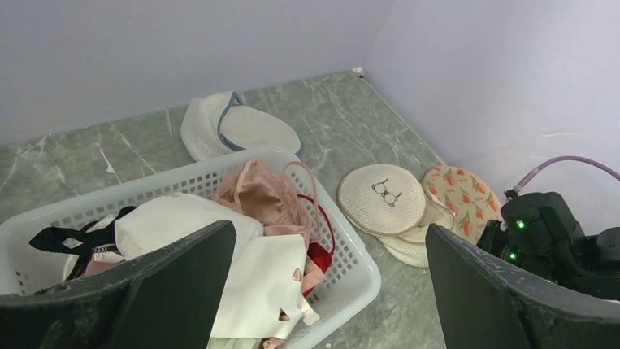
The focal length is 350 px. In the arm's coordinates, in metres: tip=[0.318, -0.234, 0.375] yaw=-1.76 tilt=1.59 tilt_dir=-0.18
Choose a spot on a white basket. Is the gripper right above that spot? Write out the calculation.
White basket: pixel (32, 268)
Spot straight below the gripper: below the picture
Gap right in the picture ≈ -0.210 m
Gap up in the picture ≈ 0.068 m
Picture right, in the arm's axes = (cos(yaw), sin(yaw)) = (cos(-1.76), sin(-1.76)) = (-0.188, -0.982)
Picture up, in the arm's axes = (-sin(yaw), cos(yaw)) = (0.982, -0.188)
Move = gap right × picture right + gap up × picture up = -0.210 × (-0.188, -0.982) + 0.068 × (0.982, -0.188) = (0.106, 0.193) m
Target = tip + move = (0.318, -0.234) + (0.106, 0.193) = (0.424, -0.041) m
Distance to move = √(0.106² + 0.193²) = 0.220 m
Lined up (within 0.02 m)? 0.220 ≥ 0.02, so no
